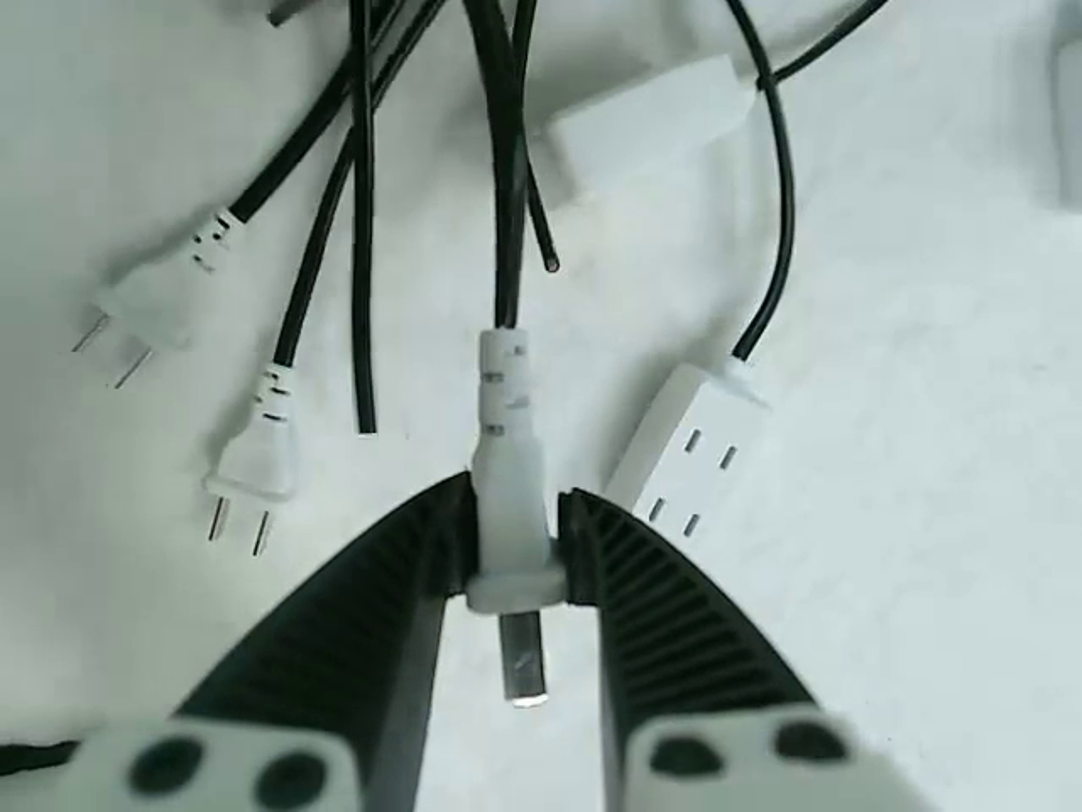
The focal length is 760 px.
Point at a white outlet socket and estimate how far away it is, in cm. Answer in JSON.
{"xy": [688, 459], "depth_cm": 20.8}
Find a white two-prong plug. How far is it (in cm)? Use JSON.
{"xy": [504, 444], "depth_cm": 12.9}
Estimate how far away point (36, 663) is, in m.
0.212
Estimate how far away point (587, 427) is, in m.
0.220
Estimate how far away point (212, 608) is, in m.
0.215
